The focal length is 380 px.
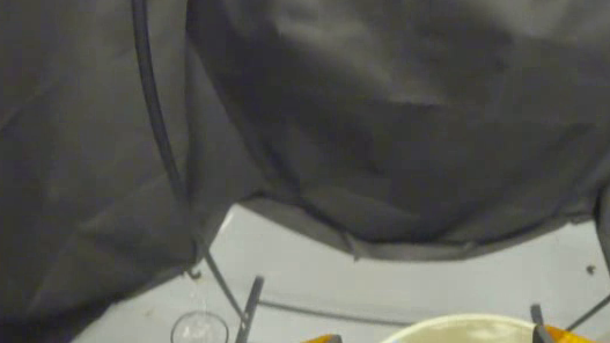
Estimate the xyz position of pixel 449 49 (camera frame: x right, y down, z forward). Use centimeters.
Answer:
(32.4, -32.9, 77.3)

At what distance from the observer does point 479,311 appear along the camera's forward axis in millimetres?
951

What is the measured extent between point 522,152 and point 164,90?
1056 mm

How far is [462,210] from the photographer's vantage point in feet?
3.499

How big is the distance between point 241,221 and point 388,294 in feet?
1.933

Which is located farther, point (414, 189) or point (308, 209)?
point (308, 209)

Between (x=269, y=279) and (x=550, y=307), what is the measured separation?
903mm

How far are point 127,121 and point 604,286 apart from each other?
1607 mm

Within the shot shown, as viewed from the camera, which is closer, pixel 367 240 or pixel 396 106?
pixel 396 106

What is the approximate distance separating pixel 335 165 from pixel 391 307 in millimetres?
513

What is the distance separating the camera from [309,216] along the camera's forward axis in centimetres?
130.3

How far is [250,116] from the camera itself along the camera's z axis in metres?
1.124

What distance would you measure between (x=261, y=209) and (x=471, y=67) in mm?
905

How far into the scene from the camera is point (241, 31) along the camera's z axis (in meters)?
0.954

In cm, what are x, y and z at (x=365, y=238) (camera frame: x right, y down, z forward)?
(19.6, 25.6, 122.1)

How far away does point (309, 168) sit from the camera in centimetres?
113.7

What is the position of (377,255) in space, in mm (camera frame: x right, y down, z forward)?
(225, 311, 1157)

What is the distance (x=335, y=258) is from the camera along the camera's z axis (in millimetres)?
1175

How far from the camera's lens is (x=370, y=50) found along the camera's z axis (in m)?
0.848

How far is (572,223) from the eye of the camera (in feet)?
3.556

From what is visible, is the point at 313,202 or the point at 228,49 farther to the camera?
the point at 313,202
